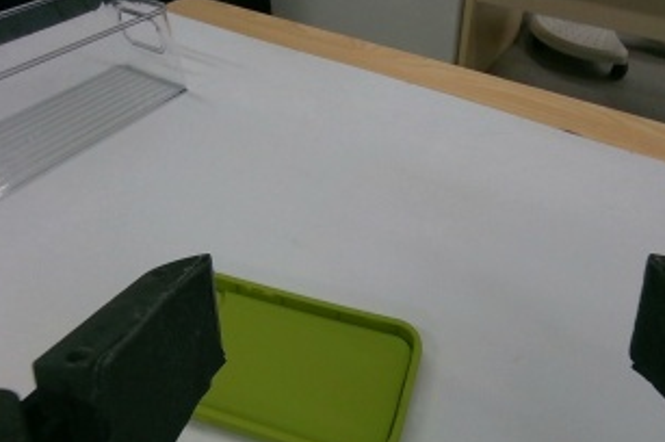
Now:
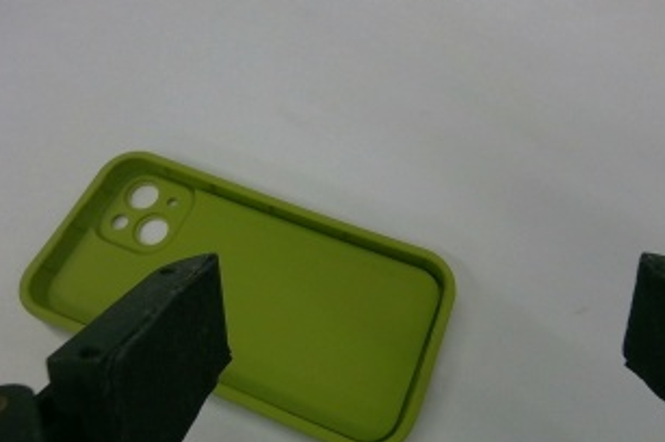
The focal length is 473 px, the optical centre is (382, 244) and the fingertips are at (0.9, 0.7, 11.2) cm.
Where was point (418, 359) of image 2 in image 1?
[399, 395]
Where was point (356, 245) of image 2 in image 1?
[346, 322]
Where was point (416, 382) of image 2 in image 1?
[399, 410]
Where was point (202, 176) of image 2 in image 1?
[229, 279]
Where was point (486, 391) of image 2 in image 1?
[453, 420]
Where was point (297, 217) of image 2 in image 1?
[302, 304]
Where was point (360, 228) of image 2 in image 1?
[349, 308]
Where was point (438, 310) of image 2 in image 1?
[410, 363]
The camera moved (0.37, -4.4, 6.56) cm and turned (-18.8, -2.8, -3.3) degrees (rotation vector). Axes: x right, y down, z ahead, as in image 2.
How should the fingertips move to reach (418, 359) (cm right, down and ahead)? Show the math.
In image 1: (399, 395)
Lens distortion: small
Without the rotation = (399, 395) rotated by (18.8, 2.8, 3.3) degrees = (417, 237)
Disparity in y = 237 - 359 = -122 px
Pixels from centre = 237 - 244 = -7 px
Depth = (focal length * move down - pixels from centre * move ahead) / disparity = (473 * (-4.4) - (-7) * 6.56) / (-122) = (-2081.2 - (-45.92)) / (-122) = -2035.28 / (-122) = 16.7 cm
Right of the camera = (x - centre x) * depth / focal length = (418 - 382) * 16.7 / 473 = 1.3 cm
Down from the camera = (y - centre y) * depth / focal length = (359 - 244) * 16.7 / 473 = 4.1 cm
From the fingertips = (right, down, depth) - fingertips = (1.3, 4.1, 16.7) - (0.9, 0.7, 11.2) = (0.4, 3.4, 5.5) cm
Between the fingers? no
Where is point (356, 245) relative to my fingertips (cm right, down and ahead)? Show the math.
In image 1: (346, 322)
Lens distortion: small
Without the rotation = (346, 322) rotated by (18.8, 2.8, 3.3) degrees = (369, 164)
Disparity in y = 164 - 245 = -81 px
Pixels from centre = 164 - 244 = -80 px
Depth = (focal length * move down - pixels from centre * move ahead) / disparity = (473 * (-4.4) - (-80) * 6.56) / (-81) = (-2081.2 - (-524.8)) / (-81) = -1556.4 / (-81) = 19.2 cm
Right of the camera = (x - centre x) * depth / focal length = (356 - 382) * 19.2 / 473 = -1.1 cm
Down from the camera = (y - centre y) * depth / focal length = (245 - 244) * 19.2 / 473 = 0.0 cm
From the fingertips = (right, down, depth) - fingertips = (-1.1, 0.0, 19.2) - (0.9, 0.7, 11.2) = (-2.0, -0.7, 8.0) cm
Between the fingers? no
